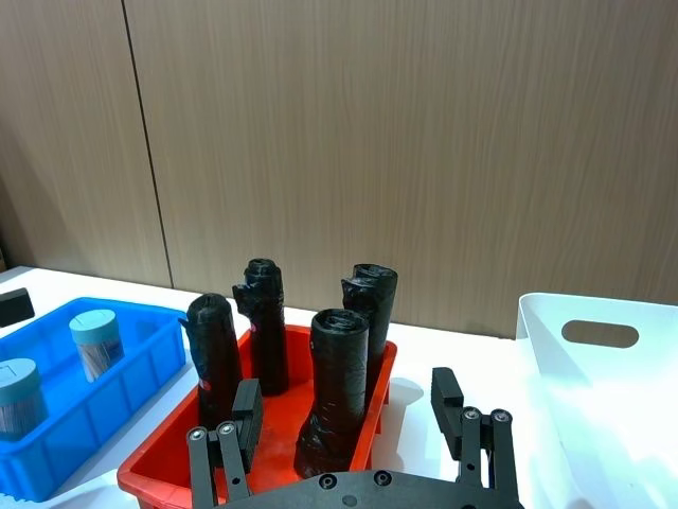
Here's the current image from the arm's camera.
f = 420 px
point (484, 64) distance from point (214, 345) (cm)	43
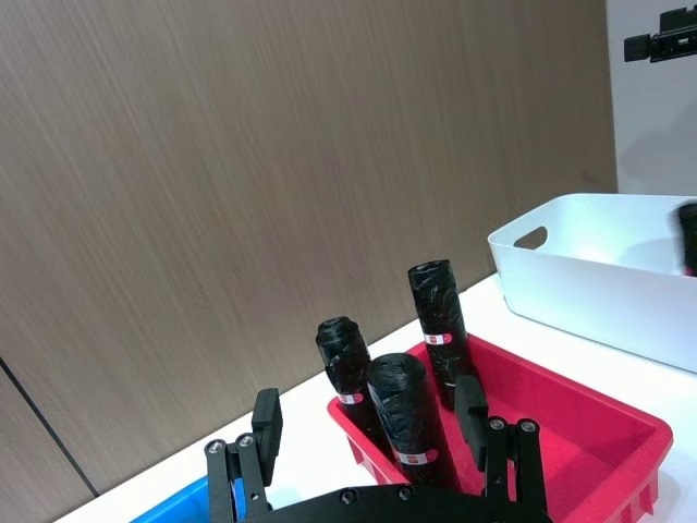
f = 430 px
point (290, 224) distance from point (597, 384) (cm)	40
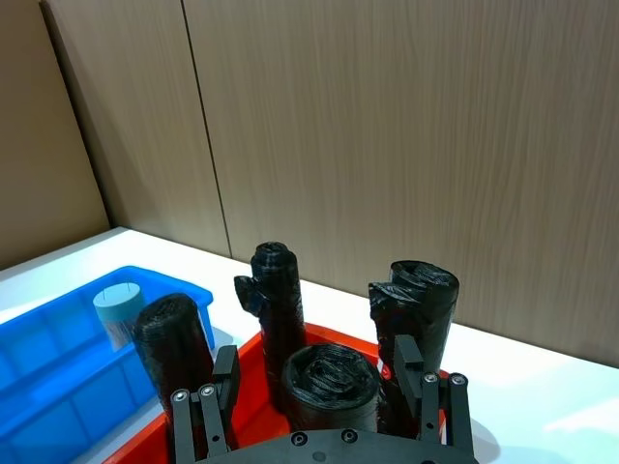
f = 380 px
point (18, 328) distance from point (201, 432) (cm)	41
